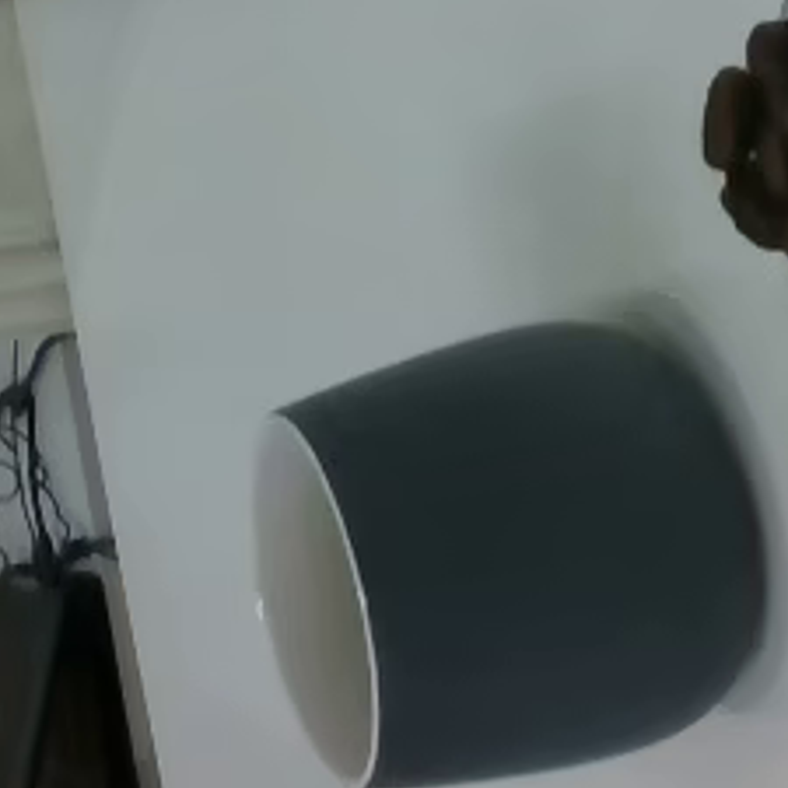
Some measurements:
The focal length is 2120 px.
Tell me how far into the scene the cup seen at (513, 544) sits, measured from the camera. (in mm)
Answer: about 415 mm
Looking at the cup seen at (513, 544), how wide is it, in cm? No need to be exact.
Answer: about 11 cm
